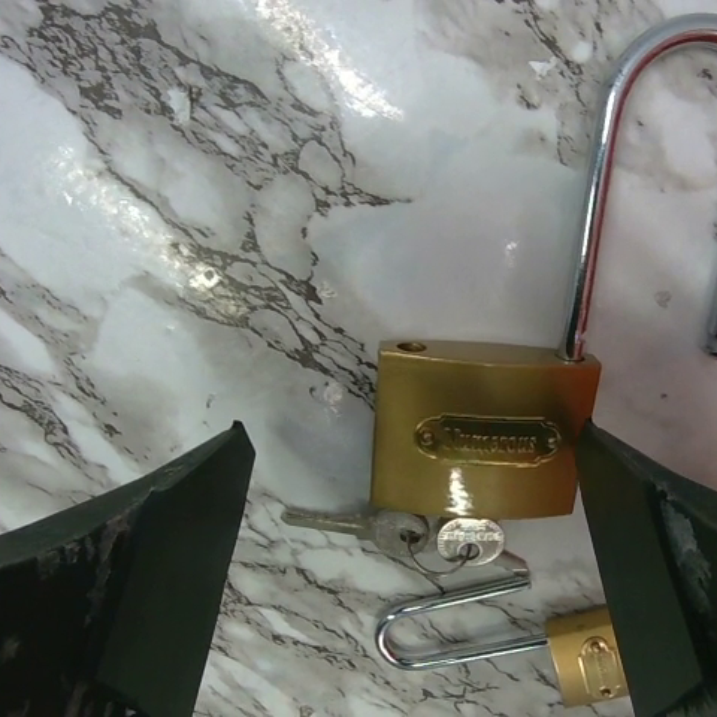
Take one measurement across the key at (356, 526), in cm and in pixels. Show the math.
True size ≈ 4.5 cm
Opposite edges: (283, 512), (428, 541)
Apparent size = √((428 − 283)² + (541 − 512)²) = 148 px
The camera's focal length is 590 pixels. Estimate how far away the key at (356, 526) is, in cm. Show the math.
Depth = focal length × true size ÷ apparent size = 590 × 4.5 ÷ 148 = 17.9 cm
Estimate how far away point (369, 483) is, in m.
0.172
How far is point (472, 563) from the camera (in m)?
0.167
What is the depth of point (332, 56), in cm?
13.5
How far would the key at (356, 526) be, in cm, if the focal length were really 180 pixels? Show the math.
Depth = focal length × true size ÷ apparent size = 180 × 4.5 ÷ 148 = 5.5 cm
